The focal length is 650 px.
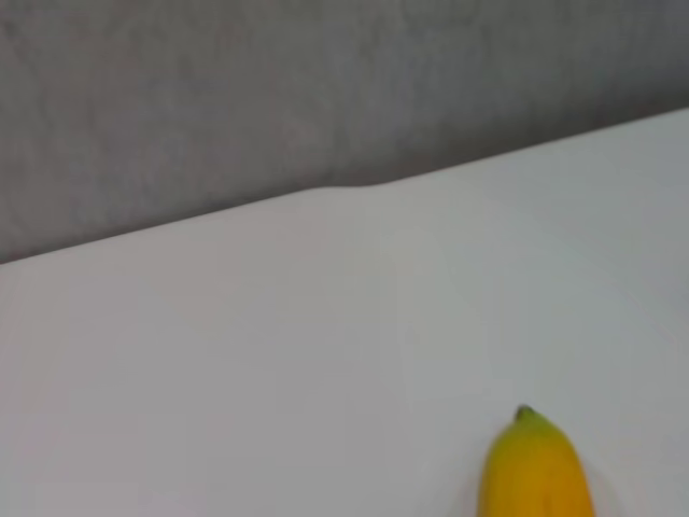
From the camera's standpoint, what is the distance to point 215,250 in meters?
0.444

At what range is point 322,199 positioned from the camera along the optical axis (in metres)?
0.481

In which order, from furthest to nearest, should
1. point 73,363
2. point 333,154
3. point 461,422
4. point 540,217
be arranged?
point 333,154 → point 540,217 → point 73,363 → point 461,422

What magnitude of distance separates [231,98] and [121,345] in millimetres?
189

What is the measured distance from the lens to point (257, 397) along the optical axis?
34.3cm

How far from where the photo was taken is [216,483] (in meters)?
0.309

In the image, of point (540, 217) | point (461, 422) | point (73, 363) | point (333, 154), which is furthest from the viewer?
point (333, 154)

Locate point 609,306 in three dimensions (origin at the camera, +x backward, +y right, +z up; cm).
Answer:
(-36.8, 15.1, -2.5)

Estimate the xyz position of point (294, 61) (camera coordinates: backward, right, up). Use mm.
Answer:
(-462, -30, 140)

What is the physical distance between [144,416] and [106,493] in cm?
4.3

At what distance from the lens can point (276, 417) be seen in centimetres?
33.4

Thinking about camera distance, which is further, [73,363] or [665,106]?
[665,106]

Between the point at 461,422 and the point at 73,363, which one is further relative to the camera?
the point at 73,363

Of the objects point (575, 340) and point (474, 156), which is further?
point (474, 156)

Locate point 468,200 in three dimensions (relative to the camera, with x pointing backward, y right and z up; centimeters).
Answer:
(-45.6, 9.1, 4.2)

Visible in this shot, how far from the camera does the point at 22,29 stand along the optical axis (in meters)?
0.411

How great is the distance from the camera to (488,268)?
1.312 ft

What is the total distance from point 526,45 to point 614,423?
0.307 m

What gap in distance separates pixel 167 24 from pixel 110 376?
22.8 centimetres

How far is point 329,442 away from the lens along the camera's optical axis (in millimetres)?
319

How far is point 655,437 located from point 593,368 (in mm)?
45

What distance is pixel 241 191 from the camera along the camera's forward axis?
497 millimetres

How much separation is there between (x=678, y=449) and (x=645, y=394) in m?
0.032
